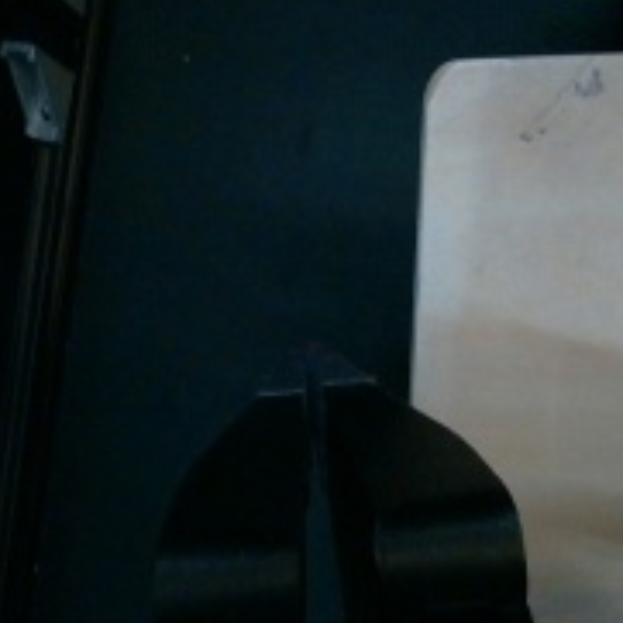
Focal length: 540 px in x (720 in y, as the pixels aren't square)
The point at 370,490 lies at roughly 0.08m from the camera.
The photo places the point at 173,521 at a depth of 0.07m.
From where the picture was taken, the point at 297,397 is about 0.11m away.
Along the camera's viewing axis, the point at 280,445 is 0.09m out.
